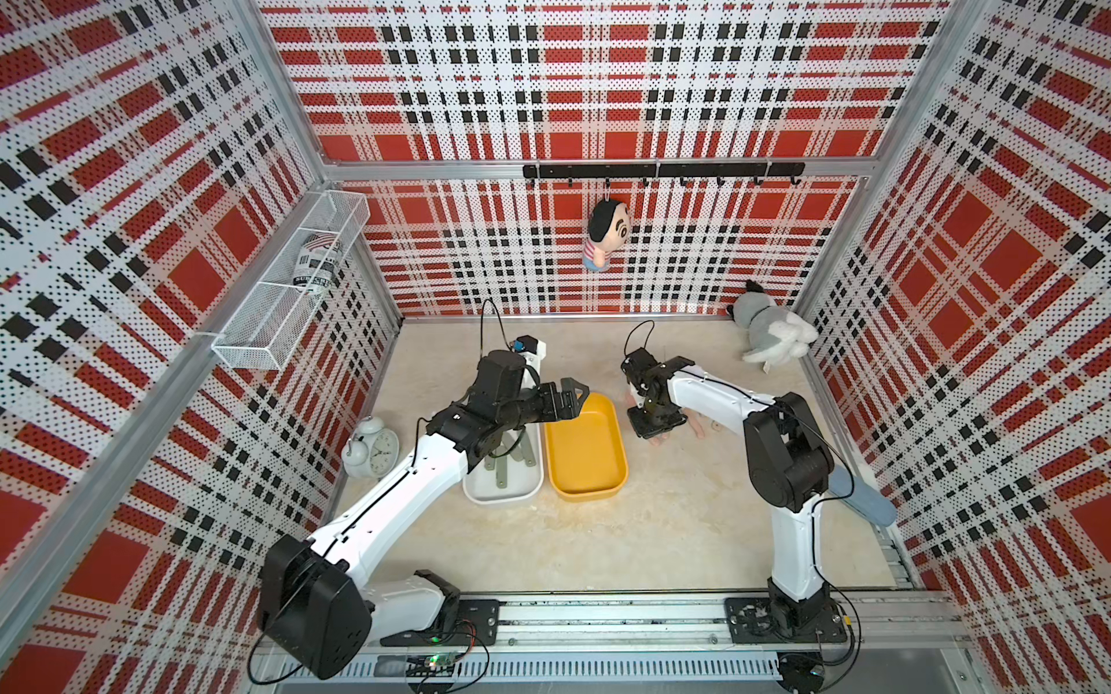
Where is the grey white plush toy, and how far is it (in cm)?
(777, 335), 104.1 cm
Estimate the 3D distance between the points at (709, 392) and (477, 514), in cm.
54.8
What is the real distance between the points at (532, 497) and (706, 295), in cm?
77.4
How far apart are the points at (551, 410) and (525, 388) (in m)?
0.07
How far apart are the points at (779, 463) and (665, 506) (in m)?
0.41
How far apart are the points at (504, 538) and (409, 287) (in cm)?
73.6
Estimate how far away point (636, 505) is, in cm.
89.4
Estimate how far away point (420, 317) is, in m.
1.29
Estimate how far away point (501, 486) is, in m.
0.91
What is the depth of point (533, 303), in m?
1.27
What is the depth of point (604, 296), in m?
1.27
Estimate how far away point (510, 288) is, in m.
1.22
